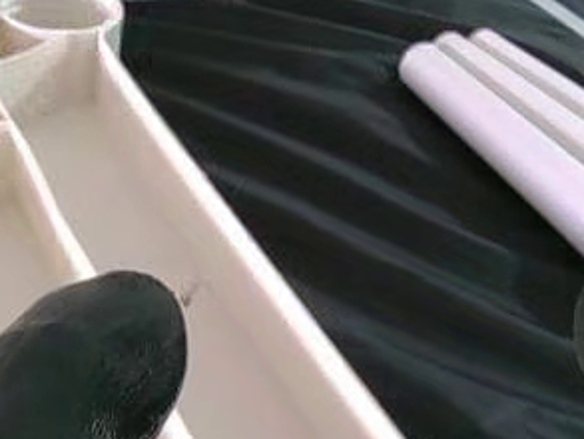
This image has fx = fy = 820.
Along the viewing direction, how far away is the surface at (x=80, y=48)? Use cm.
About 35.3 cm
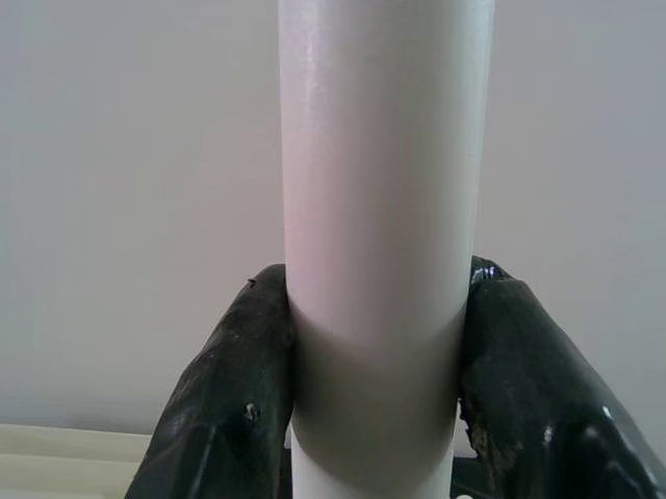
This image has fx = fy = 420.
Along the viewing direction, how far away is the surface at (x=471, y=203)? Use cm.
About 7.2 cm
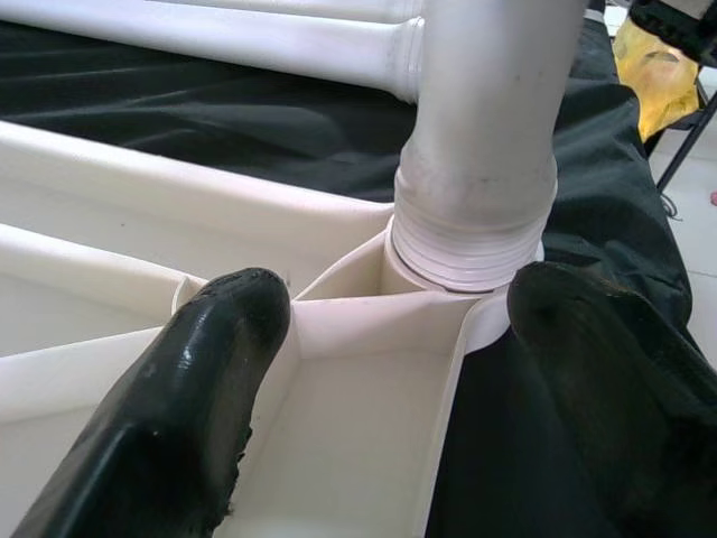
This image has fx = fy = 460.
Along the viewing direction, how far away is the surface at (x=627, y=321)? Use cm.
About 6.8 cm
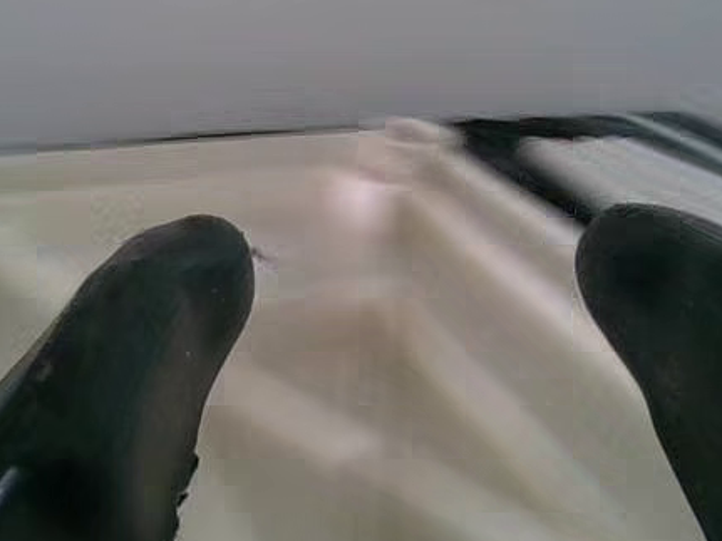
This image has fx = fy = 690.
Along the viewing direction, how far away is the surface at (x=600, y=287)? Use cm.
About 9.9 cm
